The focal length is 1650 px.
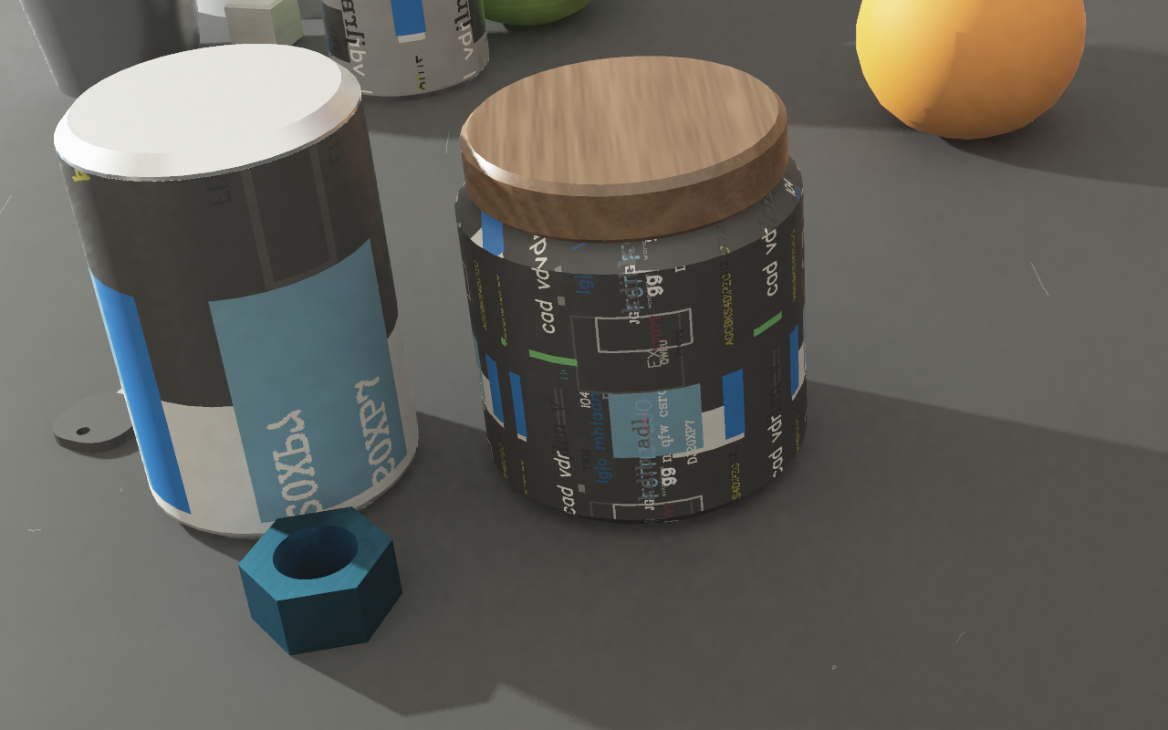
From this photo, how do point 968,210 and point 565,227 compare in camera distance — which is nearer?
point 565,227

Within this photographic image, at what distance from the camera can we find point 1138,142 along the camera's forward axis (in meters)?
0.581

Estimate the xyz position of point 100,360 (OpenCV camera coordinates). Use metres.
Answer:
(-0.151, -0.001, 0.514)

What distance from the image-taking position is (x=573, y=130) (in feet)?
1.298

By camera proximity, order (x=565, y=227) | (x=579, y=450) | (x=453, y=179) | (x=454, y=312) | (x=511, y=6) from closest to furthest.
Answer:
(x=565, y=227) < (x=579, y=450) < (x=454, y=312) < (x=453, y=179) < (x=511, y=6)

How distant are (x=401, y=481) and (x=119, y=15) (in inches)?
12.70

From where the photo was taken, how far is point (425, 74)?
0.662 meters

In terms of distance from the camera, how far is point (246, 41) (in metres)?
0.727

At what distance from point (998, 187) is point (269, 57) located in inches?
10.40

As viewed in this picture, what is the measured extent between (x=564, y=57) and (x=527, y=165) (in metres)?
0.326

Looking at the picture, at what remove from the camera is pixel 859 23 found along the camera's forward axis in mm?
584

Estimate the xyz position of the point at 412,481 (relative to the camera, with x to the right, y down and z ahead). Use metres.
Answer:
(-0.046, 0.031, 0.445)

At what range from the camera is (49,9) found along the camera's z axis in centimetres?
67.6

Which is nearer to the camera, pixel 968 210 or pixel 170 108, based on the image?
pixel 170 108

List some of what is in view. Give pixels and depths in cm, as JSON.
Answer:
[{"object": "jar", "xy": [636, 286], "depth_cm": 37.6}, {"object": "nut", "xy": [328, 599], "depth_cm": 38.2}]

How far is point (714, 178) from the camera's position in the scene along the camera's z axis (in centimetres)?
37.2

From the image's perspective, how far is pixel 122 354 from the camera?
0.409 metres

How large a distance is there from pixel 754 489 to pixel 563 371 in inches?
2.43
